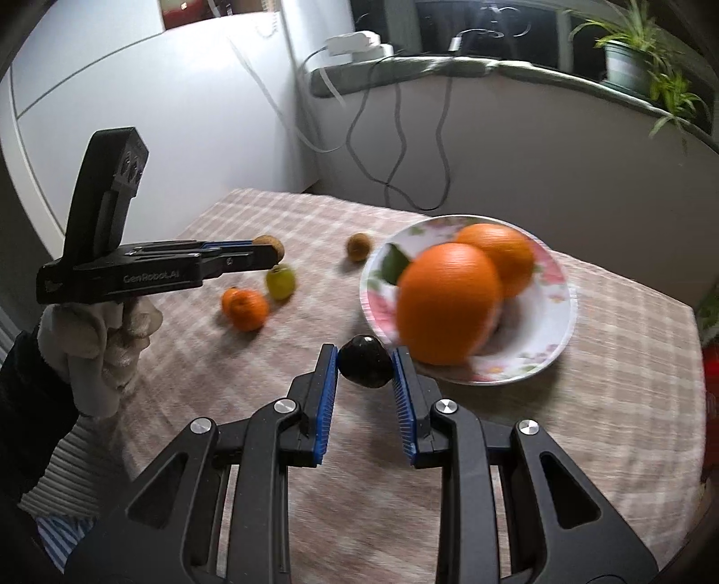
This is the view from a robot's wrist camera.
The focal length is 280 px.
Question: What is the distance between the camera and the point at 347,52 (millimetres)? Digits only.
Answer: 468

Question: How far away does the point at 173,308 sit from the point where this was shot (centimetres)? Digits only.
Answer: 28.6

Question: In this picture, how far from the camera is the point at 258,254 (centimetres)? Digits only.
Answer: 19.0

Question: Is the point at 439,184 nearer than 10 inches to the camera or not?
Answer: nope

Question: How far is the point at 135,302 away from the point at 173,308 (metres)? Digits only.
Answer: 0.158

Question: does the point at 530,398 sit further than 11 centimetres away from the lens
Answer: yep

